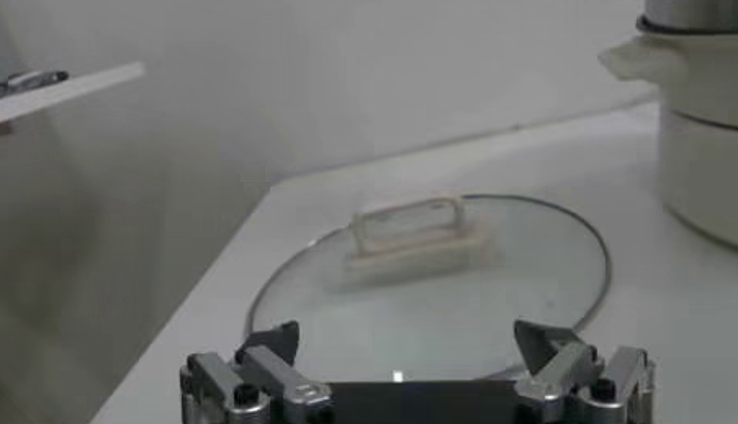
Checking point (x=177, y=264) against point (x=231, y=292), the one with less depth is point (x=231, y=292).
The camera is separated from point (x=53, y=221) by 88.4 centimeters.
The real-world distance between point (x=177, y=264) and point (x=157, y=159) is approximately 17.8 centimeters.
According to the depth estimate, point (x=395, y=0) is 68.6 centimeters from the camera.
